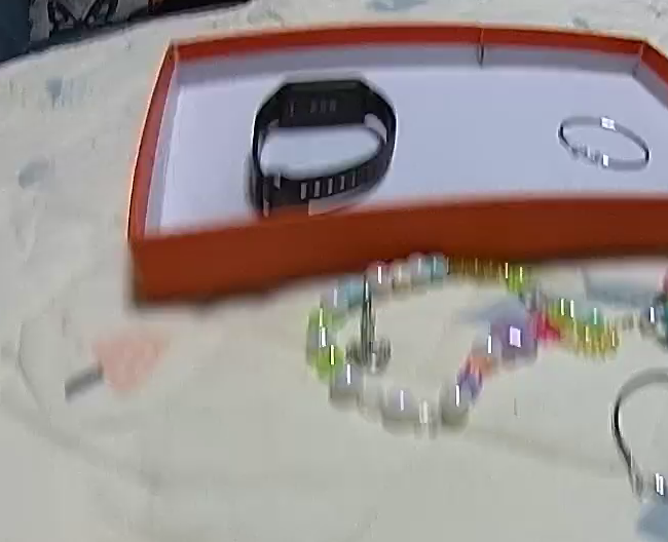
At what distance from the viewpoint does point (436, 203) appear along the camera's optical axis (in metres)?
0.214

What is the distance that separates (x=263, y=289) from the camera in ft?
0.747

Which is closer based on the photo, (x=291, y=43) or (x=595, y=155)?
(x=595, y=155)

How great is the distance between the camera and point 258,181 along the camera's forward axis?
24.9cm

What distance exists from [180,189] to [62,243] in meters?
0.057

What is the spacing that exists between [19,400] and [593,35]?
379mm

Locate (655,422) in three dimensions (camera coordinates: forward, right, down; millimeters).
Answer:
(177, 101, 45)

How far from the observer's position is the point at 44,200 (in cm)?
29.2

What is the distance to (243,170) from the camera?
0.288m

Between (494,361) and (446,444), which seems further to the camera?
(494,361)

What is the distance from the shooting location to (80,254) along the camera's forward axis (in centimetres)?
25.4

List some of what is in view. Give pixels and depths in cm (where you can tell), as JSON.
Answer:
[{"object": "orange tray", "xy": [444, 231], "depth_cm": 22.3}, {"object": "pastel bead bracelet", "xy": [413, 349]}, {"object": "black watch band", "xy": [323, 144]}, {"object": "silver hoop", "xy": [603, 141]}]

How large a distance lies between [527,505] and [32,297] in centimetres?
20.1

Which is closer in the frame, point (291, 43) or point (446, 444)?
point (446, 444)

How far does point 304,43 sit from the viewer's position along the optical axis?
1.179 ft

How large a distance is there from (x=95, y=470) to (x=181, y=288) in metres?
0.072

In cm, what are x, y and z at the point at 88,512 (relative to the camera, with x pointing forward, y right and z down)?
(16.5, -7.4, 6.5)

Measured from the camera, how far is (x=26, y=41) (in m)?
1.510
